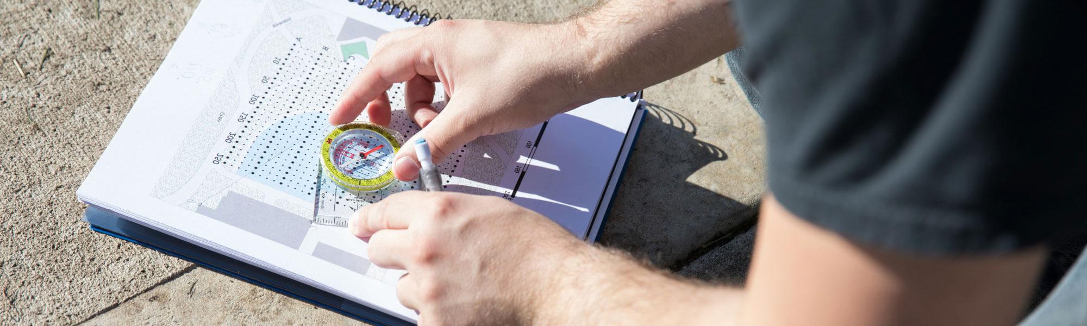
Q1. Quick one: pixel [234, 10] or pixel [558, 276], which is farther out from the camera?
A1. Pixel [234, 10]

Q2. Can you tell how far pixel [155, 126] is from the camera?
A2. Approx. 655 millimeters

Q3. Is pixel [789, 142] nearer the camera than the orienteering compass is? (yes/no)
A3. Yes

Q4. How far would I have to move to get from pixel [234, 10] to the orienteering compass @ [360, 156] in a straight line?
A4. Approx. 175 millimeters

